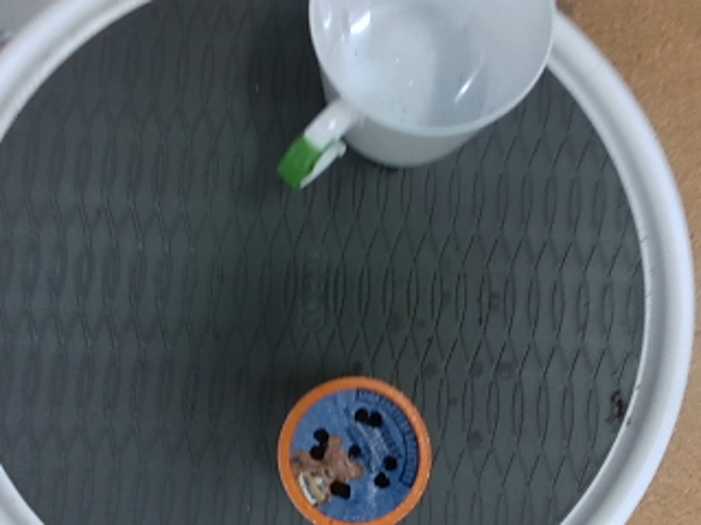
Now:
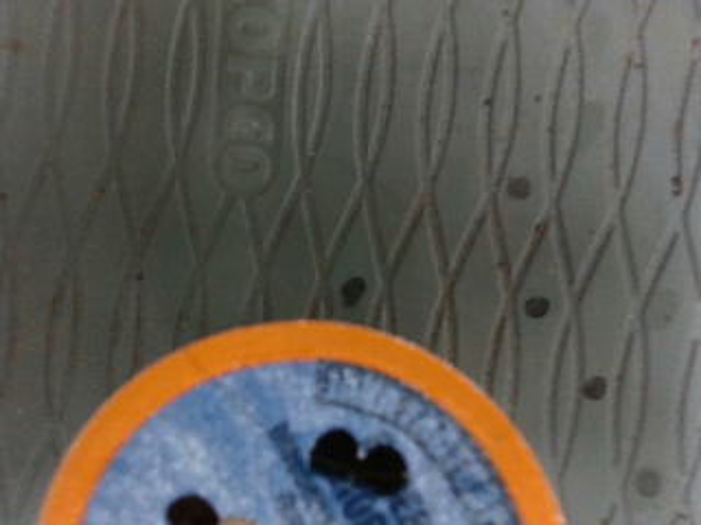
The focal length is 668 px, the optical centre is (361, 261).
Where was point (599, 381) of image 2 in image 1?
[455, 399]
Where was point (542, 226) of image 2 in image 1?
[430, 339]
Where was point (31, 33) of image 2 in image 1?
[229, 272]
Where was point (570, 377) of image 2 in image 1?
[444, 398]
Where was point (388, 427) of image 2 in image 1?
[377, 406]
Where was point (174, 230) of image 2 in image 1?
[286, 346]
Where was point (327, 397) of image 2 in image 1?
[358, 398]
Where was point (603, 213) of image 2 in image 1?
[453, 333]
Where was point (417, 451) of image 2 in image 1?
[384, 413]
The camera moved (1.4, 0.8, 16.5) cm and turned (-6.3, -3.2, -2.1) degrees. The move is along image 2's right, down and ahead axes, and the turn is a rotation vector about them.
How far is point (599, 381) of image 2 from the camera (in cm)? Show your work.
In image 1: (455, 399)
Lens distortion: small
With the camera's turn undone = (455, 399) rotated by (6.3, 3.2, 2.1) degrees = (488, 329)
Disparity in x = 488 - 599 = -111 px
Pixels from centre = 488 - 361 = 127 px
Depth = (focal length * move right - pixels from centre * move ahead) / disparity = (668 * 1.4 - 127 * 16.5) / (-111) = (935.2 - 2095.5) / (-111) = -1160.3 / (-111) = 10.5 cm
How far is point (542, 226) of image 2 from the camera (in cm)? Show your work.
In image 1: (430, 339)
Lens distortion: small
With the camera's turn undone = (430, 339) rotated by (6.3, 3.2, 2.1) degrees = (466, 269)
Disparity in x = 466 - 542 = -76 px
Pixels from centre = 466 - 361 = 105 px
Depth = (focal length * move right - pixels from centre * move ahead) / disparity = (668 * 1.4 - 105 * 16.5) / (-76) = (935.2 - 1732.5) / (-76) = -797.3 / (-76) = 10.5 cm
